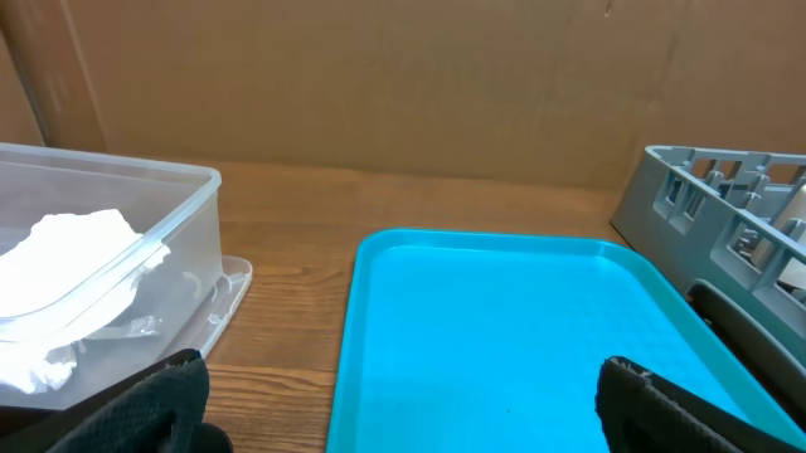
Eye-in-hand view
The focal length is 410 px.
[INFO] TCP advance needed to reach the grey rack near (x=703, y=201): 11.2 in.
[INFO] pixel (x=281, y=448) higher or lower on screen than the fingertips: Lower.
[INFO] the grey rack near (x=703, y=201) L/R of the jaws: Right.
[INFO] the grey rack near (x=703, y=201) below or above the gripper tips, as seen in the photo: Above.
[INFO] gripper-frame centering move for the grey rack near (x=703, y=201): Right 11.1 in / down 2.9 in.
